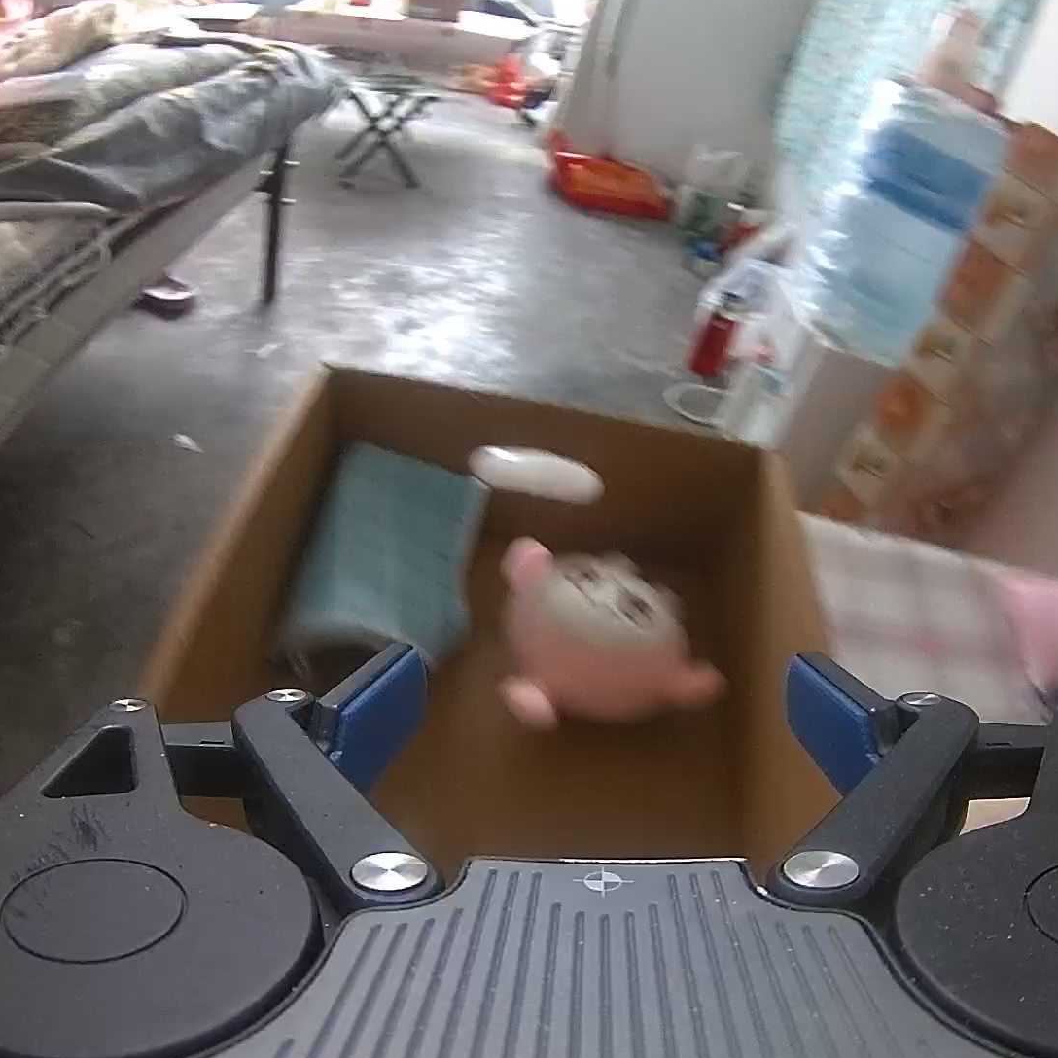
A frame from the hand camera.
**Suppose a sheet of paper hides the photo's left half. Would most of the cardboard box at (720, 781) be hidden?
[1] yes
[2] no**
[2] no

**If this photo were rotated 90 degrees counterclockwise, would the cardboard box at (720, 781) end up nearer the bottom or top?
[1] top
[2] bottom**
[1] top

